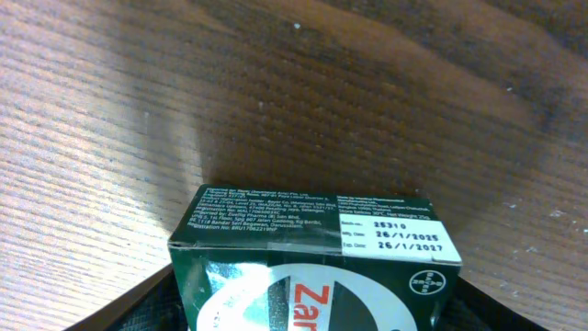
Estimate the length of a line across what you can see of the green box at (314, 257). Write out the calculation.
Actual size ≈ 6.3 cm
Edges: (172, 257), (459, 257)
Size in pixels = 459 − 172 = 287 px
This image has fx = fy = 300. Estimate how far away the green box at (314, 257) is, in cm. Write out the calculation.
Depth = focal length × actual size / size in pixels = 300 × 6.3 / 287 = 6.6 cm
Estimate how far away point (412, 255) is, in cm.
6.4
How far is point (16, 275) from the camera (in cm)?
11.0
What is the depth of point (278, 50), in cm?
6.7
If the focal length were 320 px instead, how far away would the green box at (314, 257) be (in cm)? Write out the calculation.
Depth = focal length × actual size / size in pixels = 320 × 6.3 / 287 = 7.0 cm
